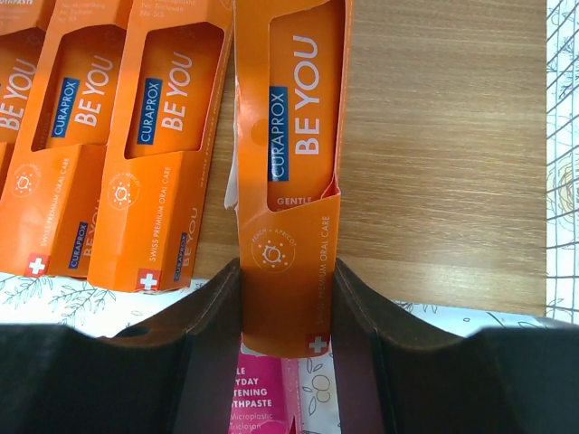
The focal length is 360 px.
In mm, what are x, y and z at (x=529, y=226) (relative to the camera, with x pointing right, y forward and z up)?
(110, 162, -2)

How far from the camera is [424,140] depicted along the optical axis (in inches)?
6.84

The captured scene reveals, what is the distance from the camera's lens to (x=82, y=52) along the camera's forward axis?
0.177 meters

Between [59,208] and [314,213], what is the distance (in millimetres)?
117

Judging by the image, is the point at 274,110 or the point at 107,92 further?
the point at 107,92

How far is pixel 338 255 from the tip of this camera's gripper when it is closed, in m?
0.034

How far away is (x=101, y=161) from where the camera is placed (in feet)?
0.561

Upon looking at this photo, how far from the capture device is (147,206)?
151mm

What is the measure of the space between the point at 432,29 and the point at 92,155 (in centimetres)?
18.1

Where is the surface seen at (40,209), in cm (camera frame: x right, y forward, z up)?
(-11.2, 15.8, 0.5)

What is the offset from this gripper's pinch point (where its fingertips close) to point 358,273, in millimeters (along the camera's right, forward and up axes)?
(34, 20, -6)

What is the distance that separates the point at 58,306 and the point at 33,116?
107 mm

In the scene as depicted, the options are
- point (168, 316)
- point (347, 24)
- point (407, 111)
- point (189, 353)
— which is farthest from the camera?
point (407, 111)

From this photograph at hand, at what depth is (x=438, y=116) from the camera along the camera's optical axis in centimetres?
17.4

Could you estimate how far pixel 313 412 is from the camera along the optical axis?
0.176 m

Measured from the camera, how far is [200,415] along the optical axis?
71mm

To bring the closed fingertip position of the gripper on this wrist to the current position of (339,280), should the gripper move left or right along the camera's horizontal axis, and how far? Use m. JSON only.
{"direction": "right", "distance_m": 0.018}

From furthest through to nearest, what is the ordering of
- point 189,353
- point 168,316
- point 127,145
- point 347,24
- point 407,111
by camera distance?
1. point 407,111
2. point 127,145
3. point 347,24
4. point 168,316
5. point 189,353

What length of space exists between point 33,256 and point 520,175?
0.736ft

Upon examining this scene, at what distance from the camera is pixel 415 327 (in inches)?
3.03

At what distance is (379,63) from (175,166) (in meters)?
0.115

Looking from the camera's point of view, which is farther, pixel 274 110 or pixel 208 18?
pixel 208 18

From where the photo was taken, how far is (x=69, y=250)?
163 millimetres

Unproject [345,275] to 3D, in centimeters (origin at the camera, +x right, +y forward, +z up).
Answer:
(1.9, 12.0, -1.8)

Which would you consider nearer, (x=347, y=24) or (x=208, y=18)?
(x=347, y=24)

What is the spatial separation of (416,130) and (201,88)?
107mm

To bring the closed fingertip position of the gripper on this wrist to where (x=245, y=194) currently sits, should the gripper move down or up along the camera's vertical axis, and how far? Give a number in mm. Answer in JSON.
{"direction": "up", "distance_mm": 28}
